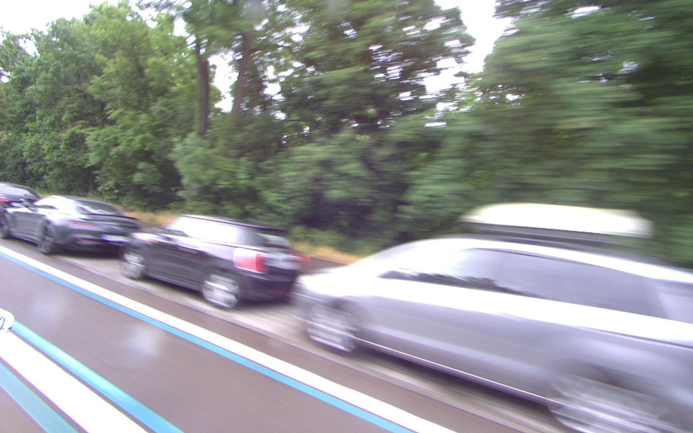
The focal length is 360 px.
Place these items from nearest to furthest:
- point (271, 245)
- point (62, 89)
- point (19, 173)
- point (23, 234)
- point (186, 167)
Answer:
1. point (271, 245)
2. point (23, 234)
3. point (186, 167)
4. point (62, 89)
5. point (19, 173)

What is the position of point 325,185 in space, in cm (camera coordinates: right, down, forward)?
(-72, -123, 1120)

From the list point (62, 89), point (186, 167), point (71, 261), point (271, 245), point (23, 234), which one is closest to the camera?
point (271, 245)

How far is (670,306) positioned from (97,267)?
30.8 feet

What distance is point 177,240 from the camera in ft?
20.7

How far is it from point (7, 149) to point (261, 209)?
37787 millimetres

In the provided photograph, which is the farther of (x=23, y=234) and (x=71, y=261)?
(x=23, y=234)

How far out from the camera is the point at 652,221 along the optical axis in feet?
23.9

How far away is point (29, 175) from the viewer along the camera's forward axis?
31.0 m

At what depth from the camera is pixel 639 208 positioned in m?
7.32

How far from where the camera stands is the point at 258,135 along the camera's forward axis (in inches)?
683

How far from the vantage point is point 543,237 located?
12.2 feet

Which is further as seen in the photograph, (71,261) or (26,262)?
(71,261)

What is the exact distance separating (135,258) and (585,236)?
7208 millimetres

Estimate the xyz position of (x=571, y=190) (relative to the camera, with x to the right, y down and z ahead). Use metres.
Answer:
(4.16, -0.64, 6.63)

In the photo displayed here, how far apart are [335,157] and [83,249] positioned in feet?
24.0

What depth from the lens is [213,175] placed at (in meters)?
14.9

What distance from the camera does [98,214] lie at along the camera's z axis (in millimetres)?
8377

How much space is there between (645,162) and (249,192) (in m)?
13.6

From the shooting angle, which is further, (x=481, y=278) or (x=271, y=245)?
(x=271, y=245)

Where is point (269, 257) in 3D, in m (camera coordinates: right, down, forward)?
(-1.27, 0.50, 5.78)

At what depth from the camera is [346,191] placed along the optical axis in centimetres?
1210

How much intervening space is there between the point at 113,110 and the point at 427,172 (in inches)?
747
